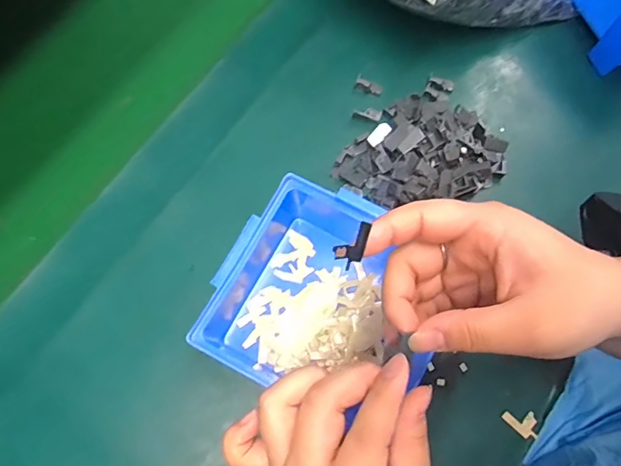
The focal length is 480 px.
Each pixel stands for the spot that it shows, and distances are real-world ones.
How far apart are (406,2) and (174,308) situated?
0.281 metres

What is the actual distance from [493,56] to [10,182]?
0.415 metres

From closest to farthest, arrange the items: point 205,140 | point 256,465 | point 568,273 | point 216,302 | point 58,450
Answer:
point 568,273 < point 256,465 < point 216,302 < point 58,450 < point 205,140

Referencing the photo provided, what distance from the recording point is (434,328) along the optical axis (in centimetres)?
21.4

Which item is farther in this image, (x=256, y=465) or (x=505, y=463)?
(x=505, y=463)

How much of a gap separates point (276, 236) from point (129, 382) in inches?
5.56

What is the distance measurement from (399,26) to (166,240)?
261 millimetres

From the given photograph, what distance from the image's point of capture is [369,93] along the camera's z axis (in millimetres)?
395

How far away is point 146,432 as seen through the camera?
1.087ft

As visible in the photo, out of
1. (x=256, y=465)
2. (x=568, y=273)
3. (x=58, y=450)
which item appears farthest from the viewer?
(x=58, y=450)

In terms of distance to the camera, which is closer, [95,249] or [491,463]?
[491,463]

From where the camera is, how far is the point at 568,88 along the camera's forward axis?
40.2 centimetres

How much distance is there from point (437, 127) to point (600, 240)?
143 millimetres

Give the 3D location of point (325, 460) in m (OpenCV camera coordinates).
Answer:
(0.007, 0.099, 0.207)

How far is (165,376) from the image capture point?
1.123 feet

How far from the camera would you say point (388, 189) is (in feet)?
1.187

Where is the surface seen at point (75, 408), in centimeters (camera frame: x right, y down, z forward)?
(-15.2, 11.5, 32.6)

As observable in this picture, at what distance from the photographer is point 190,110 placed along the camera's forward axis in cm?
38.1

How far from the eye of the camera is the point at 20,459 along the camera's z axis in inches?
12.61

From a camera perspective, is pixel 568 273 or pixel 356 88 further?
pixel 356 88

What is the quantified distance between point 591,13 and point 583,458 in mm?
361

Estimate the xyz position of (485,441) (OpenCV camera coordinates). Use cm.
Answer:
(11.9, 14.2, 31.4)

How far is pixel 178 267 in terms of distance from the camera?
35.8 centimetres
